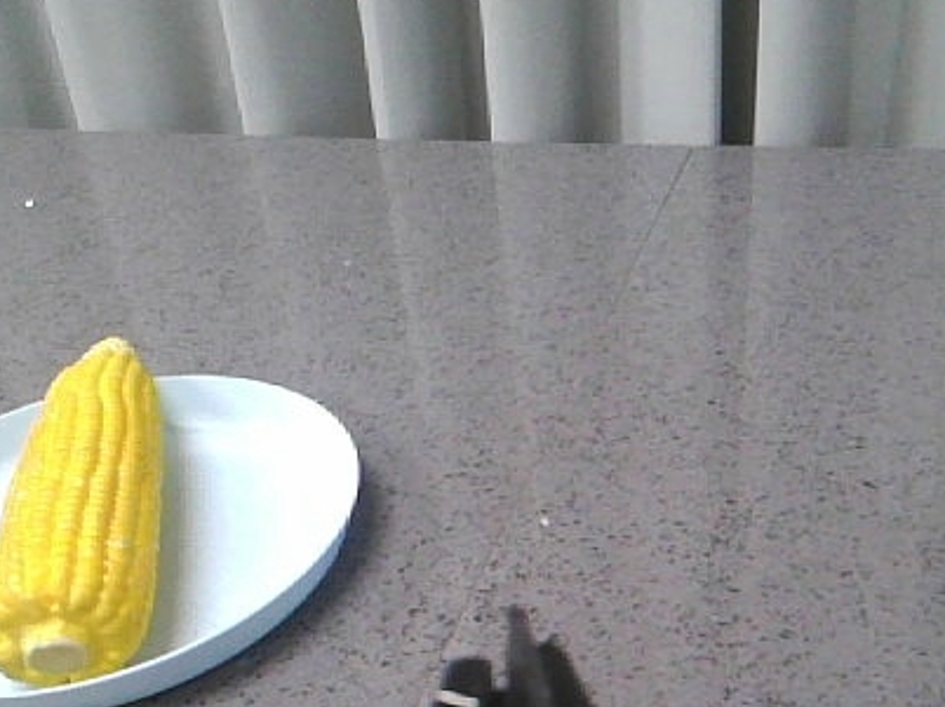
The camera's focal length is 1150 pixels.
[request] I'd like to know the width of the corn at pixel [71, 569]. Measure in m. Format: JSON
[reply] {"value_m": 0.051}
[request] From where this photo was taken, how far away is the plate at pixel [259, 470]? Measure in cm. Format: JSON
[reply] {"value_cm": 45.7}
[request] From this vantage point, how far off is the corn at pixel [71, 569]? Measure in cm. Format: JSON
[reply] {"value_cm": 34.9}
